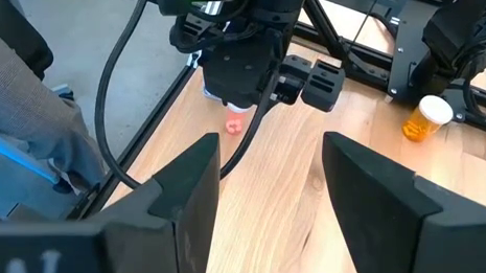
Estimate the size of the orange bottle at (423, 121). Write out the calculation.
Actual span ~ 7.7 cm
Endpoints: (407, 138), (444, 101)
Span in the image = sqrt((444 - 407)**2 + (138 - 101)**2) = 52 px
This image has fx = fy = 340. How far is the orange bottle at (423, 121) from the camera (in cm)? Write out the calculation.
Distance = focal length * actual span / span in the image = 340 * 7.7 / 52 = 50.3 cm
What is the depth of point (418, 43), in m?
0.630
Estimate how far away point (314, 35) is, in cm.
61.7
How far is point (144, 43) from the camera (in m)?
1.732
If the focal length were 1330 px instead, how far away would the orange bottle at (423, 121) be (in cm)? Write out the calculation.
Distance = focal length * actual span / span in the image = 1330 * 7.7 / 52 = 196.9 cm
